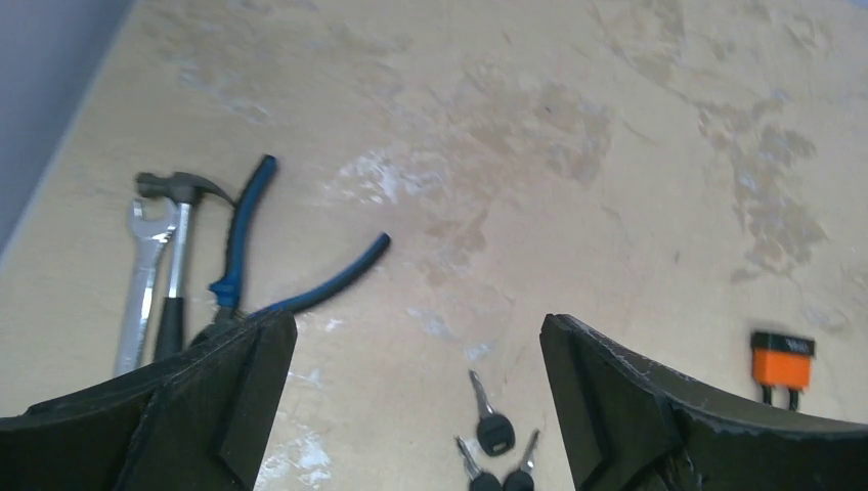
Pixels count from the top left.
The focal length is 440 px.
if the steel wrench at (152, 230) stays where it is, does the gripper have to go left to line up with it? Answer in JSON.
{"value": true}
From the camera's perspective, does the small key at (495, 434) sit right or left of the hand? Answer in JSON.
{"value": "right"}
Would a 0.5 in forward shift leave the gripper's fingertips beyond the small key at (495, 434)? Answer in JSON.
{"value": false}
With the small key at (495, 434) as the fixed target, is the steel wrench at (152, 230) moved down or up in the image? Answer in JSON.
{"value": "down"}
